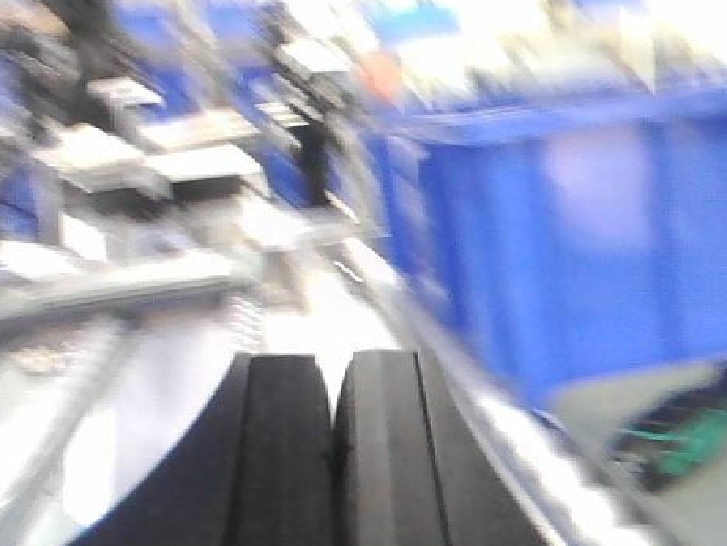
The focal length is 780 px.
<question>Is point (x=661, y=485) located more distant from the camera compared to point (x=718, y=97)?</question>
<answer>No</answer>
<question>which of point (x=596, y=336) and point (x=186, y=483) does the camera see from farther away</question>
<answer>Point (x=596, y=336)</answer>
<question>Now determine: point (x=21, y=254) or point (x=549, y=287), which is farther from the camera?</question>
<answer>Point (x=21, y=254)</answer>
